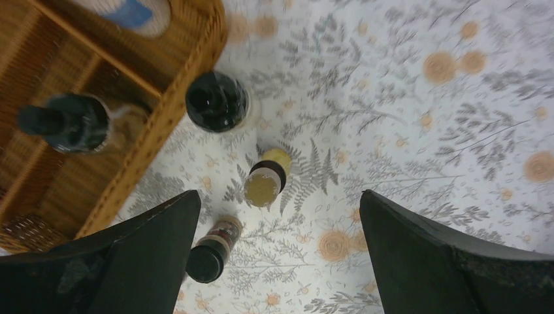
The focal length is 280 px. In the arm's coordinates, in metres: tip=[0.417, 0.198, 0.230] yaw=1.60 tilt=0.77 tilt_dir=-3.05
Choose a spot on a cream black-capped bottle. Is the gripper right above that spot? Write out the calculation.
Cream black-capped bottle: at (270, 171)
Where the gripper would land: (290, 156)
Offset right in the picture ≈ -0.012 m
Offset up in the picture ≈ 0.000 m
Picture right, in the arm's axes = (cos(yaw), sin(yaw)) = (cos(1.60), sin(1.60)) = (-0.029, 1.000)
Picture up, in the arm's axes = (-sin(yaw), cos(yaw)) = (-1.000, -0.029)
Move = offset right × picture right + offset up × picture up = -0.012 × (-0.029, 1.000) + 0.000 × (-1.000, -0.029) = (0.000, -0.012) m
Goal = tip + move = (0.417, 0.198) + (0.000, -0.012) = (0.417, 0.186) m
Distance to move = √(0.000² + (-0.012)²) = 0.012 m
Lined up (within 0.02 m)? 0.012 < 0.02, so yes
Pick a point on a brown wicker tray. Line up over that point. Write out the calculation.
Brown wicker tray: at (68, 52)
Where the gripper would land: (290, 156)
Offset right in the picture ≈ -0.292 m
Offset up in the picture ≈ 0.139 m
Picture right, in the arm's axes = (cos(yaw), sin(yaw)) = (cos(1.60), sin(1.60)) = (-0.029, 1.000)
Picture up, in the arm's axes = (-sin(yaw), cos(yaw)) = (-1.000, -0.029)
Move = offset right × picture right + offset up × picture up = -0.292 × (-0.029, 1.000) + 0.139 × (-1.000, -0.029) = (-0.131, -0.296) m
Goal = tip + move = (0.417, 0.198) + (-0.131, -0.296) = (0.286, -0.098) m
Distance to move = √((-0.131)² + (-0.296)²) = 0.324 m
Lined up before the move (within 0.02 m)? 0.324 ≥ 0.02, so no
